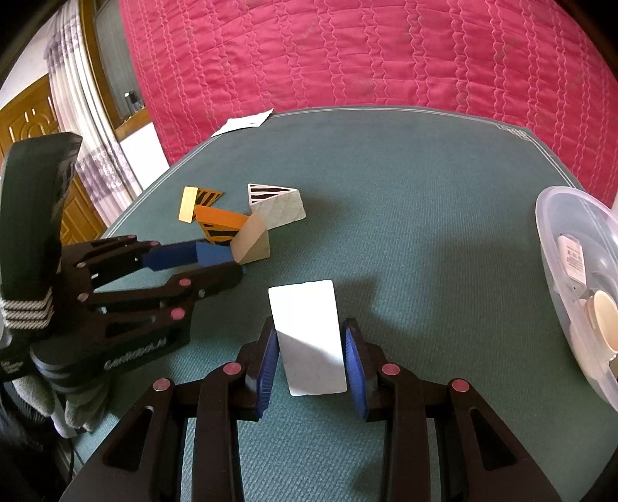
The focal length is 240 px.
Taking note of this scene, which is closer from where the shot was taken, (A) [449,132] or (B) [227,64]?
(A) [449,132]

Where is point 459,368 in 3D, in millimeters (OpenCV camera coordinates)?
(80, 57, 99)

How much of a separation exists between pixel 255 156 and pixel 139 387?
32.7 centimetres

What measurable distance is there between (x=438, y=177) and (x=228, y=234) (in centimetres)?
21.4

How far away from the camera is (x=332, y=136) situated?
12.94 inches

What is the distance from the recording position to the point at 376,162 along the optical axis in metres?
0.251

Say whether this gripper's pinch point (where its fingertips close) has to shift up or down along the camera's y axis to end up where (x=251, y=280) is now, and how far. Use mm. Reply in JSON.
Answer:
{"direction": "up", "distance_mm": 22}

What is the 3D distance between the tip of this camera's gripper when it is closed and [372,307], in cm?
3.8

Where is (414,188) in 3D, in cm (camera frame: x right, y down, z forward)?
(10.1, -7.1, 20.6)

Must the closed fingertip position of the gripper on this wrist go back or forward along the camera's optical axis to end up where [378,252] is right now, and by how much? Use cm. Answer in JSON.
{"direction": "forward", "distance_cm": 3.4}

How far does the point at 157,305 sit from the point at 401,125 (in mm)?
406

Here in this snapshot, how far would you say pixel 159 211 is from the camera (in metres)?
0.289

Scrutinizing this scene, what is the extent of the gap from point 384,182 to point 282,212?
0.108 meters

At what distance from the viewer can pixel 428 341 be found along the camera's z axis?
0.375 feet

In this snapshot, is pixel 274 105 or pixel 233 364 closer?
pixel 233 364

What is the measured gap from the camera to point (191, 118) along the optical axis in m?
0.621

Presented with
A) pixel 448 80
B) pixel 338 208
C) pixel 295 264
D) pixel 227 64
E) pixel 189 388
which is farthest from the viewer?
pixel 227 64

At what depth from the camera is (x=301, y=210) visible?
19.7cm

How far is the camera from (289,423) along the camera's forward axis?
10.0 cm

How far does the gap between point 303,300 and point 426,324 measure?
7.4 cm

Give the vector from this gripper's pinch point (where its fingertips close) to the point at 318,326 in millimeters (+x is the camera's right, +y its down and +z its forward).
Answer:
(3, -7, -24)

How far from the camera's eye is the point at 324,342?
0.346ft

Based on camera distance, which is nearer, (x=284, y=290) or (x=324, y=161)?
(x=284, y=290)

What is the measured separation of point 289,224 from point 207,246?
7.2cm

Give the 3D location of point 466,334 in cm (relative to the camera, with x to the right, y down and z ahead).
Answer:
(8.9, 4.2, 11.0)

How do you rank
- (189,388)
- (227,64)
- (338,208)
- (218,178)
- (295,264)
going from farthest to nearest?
(227,64)
(218,178)
(338,208)
(295,264)
(189,388)

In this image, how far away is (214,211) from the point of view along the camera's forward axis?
189 millimetres
